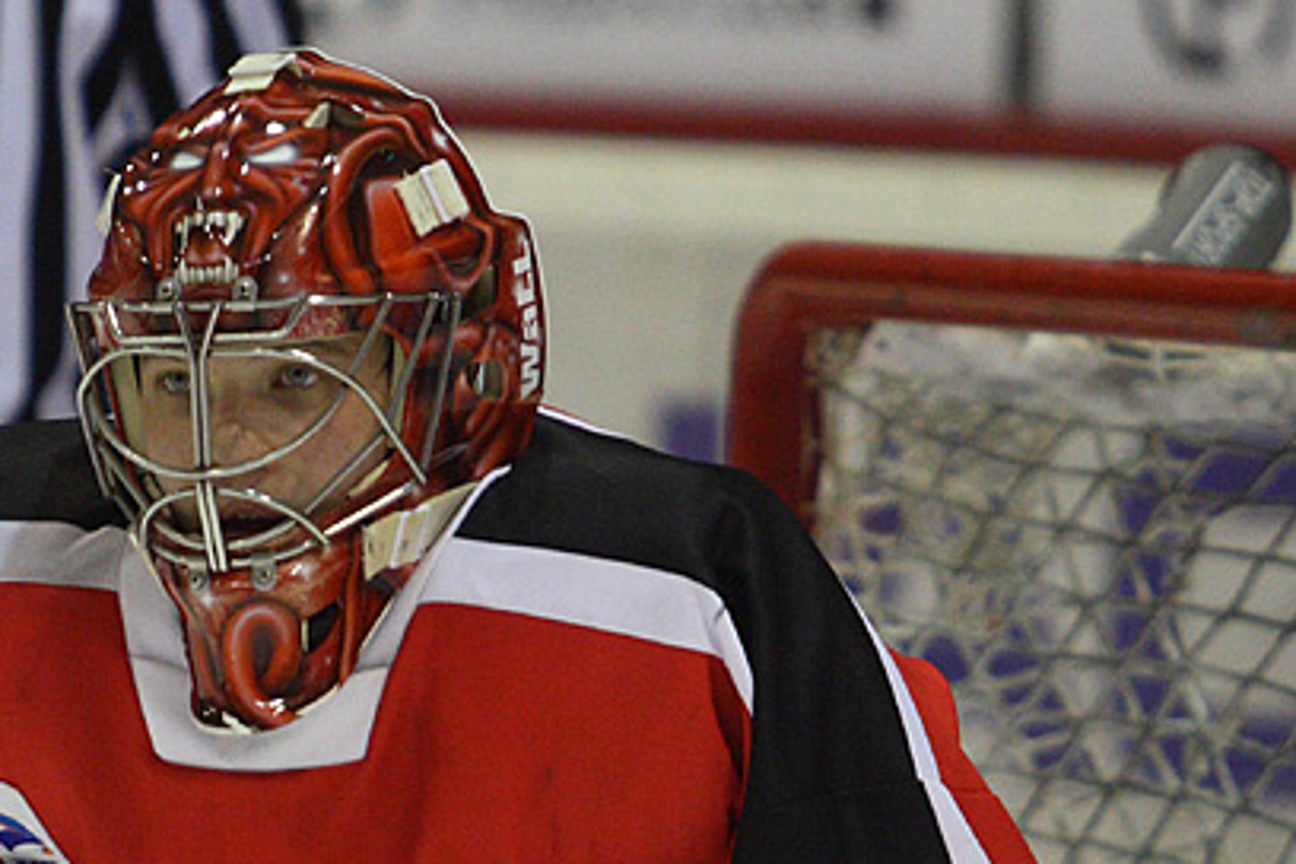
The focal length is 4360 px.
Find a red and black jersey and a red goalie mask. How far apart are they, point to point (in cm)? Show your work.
Red and black jersey: at (487, 856), depth: about 206.4 cm
Red goalie mask: at (303, 363), depth: about 205.3 cm
Offset across the image: about 24.8 cm
Depth offset = 206.4 - 205.3 = 1.1 cm
Straight-line distance = sqrt(offset across the image^2 + depth offset^2) = sqrt(24.8^2 + 1.1^2) = 24.8 cm
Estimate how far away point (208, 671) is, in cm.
209.2
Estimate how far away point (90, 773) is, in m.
2.152
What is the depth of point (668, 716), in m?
2.023
